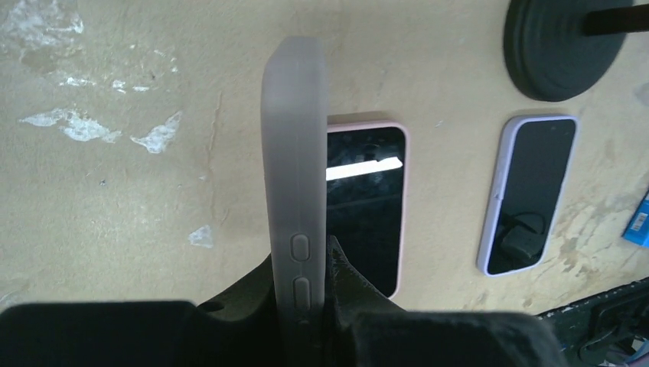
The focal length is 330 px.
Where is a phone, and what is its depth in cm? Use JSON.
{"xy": [537, 141], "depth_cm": 27.0}
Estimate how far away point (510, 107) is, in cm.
26.5
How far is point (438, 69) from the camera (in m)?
0.233
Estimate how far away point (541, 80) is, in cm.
24.6
